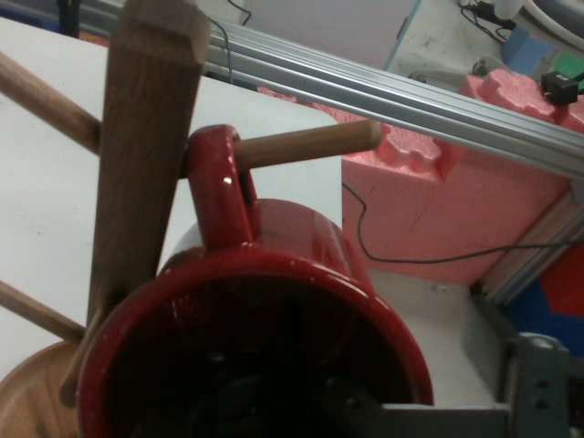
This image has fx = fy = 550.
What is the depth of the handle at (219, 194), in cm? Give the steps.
Real span ≈ 3.7 cm
Edges: (208, 127), (228, 247)
Span in pixels = √((228 − 208)² + (247 − 127)²) = 122 px
Distance = focal length × real span / span in pixels = 550 × 3.7 / 122 = 16.7 cm
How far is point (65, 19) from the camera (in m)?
0.712
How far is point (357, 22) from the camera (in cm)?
103.8
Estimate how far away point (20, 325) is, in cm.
40.5
